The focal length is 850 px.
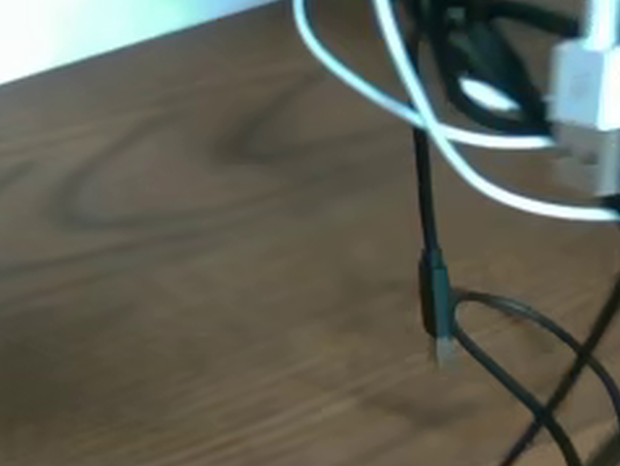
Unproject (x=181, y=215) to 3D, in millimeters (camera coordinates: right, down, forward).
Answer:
(-73, -9, 476)

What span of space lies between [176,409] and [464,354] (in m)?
0.15

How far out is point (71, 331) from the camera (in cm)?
42.3

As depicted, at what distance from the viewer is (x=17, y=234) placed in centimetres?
45.0

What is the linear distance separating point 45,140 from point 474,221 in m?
0.25

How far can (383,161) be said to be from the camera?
52.3 cm

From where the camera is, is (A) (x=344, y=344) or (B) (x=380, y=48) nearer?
(A) (x=344, y=344)

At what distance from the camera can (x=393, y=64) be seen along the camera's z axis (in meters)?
0.57

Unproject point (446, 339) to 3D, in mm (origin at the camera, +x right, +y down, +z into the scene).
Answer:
(69, 56, 458)

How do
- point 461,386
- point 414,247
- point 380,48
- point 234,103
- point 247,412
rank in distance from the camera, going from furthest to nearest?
point 380,48, point 234,103, point 414,247, point 461,386, point 247,412

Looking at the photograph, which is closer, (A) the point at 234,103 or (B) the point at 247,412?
(B) the point at 247,412

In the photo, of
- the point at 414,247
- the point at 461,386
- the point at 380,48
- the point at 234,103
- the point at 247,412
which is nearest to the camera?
the point at 247,412

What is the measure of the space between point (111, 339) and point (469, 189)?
22.8 cm

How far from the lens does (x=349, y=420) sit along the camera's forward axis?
423 mm

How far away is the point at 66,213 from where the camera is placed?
0.46 meters

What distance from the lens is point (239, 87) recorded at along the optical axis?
0.54 m

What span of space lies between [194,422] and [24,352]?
0.307ft

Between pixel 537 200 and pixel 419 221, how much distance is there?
0.07 m

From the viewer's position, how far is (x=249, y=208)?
1.595ft

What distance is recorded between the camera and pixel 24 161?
0.48 meters

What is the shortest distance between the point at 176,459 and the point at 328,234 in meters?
0.16

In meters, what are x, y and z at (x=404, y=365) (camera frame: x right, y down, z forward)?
(0.046, 0.068, 0.446)
